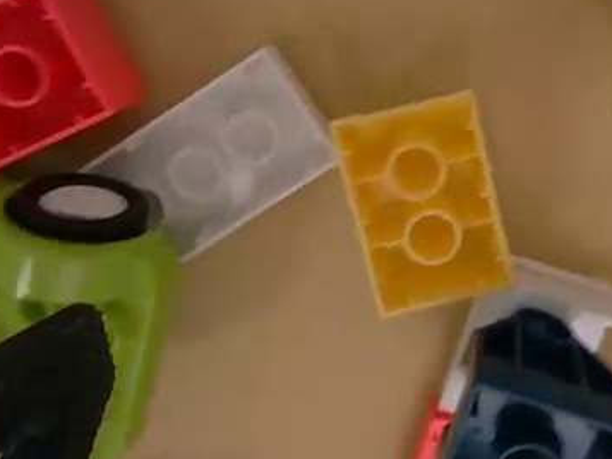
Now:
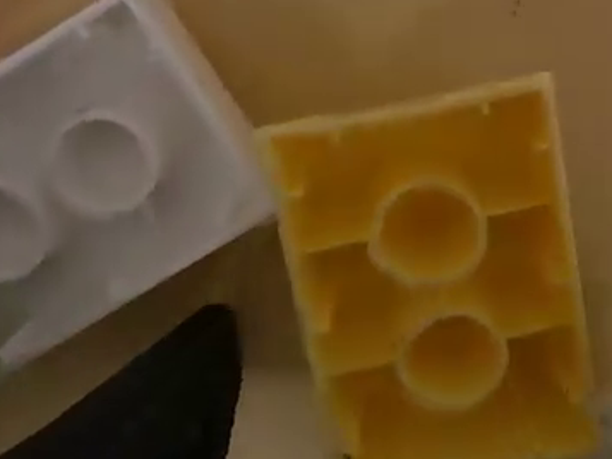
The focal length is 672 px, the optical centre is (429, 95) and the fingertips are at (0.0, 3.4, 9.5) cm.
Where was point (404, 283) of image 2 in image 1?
[404, 198]
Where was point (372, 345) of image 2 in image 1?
[392, 232]
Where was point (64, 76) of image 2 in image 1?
[230, 96]
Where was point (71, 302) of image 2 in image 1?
[233, 212]
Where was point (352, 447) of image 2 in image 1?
[383, 287]
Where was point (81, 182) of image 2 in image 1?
[239, 150]
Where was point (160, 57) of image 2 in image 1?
[278, 84]
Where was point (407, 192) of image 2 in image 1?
[404, 151]
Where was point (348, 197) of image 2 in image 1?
[374, 155]
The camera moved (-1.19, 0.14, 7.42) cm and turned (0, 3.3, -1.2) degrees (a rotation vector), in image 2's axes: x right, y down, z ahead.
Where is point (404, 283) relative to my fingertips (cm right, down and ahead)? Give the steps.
In image 1: (404, 198)
Lens distortion: small
Without the rotation = (404, 198) rotated by (0, -3.3, 1.2) degrees = (363, 197)
Disparity in y = 197 − 283 = -86 px
Pixels from centre = 197 − 95 = 102 px
Depth = (focal length × move down − pixels from centre × move ahead) ÷ disparity = (672 × 0.14 − 102 × 7.42) ÷ (-86) = (94.08 − 756.84) ÷ (-86) = -662.76 ÷ (-86) = 7.7 cm
Right of the camera = (x − centre x) × depth ÷ focal length = (404 − 429) × 7.7 ÷ 672 = -0.3 cm
Down from the camera = (y − centre y) × depth ÷ focal length = (283 − 95) × 7.7 ÷ 672 = 2.2 cm
Offset = (right, down, depth) − fingertips = (-0.3, 2.2, 7.7) − (0.0, 3.4, 9.5) = (-0.3, -1.2, -1.8) cm
Between the fingers? no
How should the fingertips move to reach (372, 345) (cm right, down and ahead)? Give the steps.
In image 1: (392, 232)
Lens distortion: small
Without the rotation = (392, 232) rotated by (0, -3.3, 1.2) degrees = (350, 231)
Disparity in y = 231 − 345 = -114 px
Pixels from centre = 231 − 95 = 136 px
Depth = (focal length × move down − pixels from centre × move ahead) ÷ disparity = (672 × 0.14 − 136 × 7.42) ÷ (-114) = (94.08 − 1009.12) ÷ (-114) = -915.04 ÷ (-114) = 8.0 cm
Right of the camera = (x − centre x) × depth ÷ focal length = (372 − 429) × 8.0 ÷ 672 = -0.7 cm
Down from the camera = (y − centre y) × depth ÷ focal length = (345 − 95) × 8.0 ÷ 672 = 3.0 cm
Offset = (right, down, depth) − fingertips = (-0.7, 3.0, 8.0) − (0.0, 3.4, 9.5) = (-0.7, -0.4, -1.5) cm
Between the fingers? maybe
